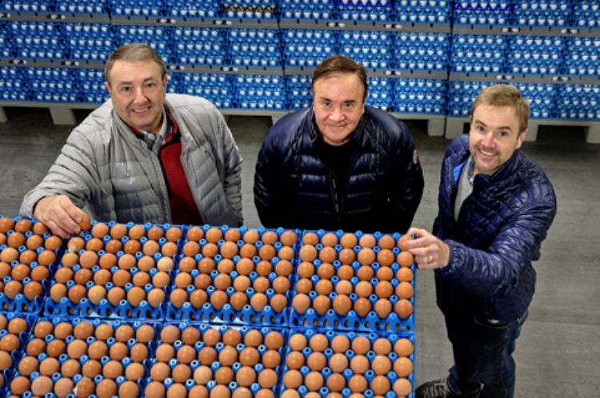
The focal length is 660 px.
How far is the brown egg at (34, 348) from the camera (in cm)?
293.4
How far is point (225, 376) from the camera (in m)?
2.818
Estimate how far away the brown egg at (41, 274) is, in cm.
318.8
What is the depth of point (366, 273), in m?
3.133
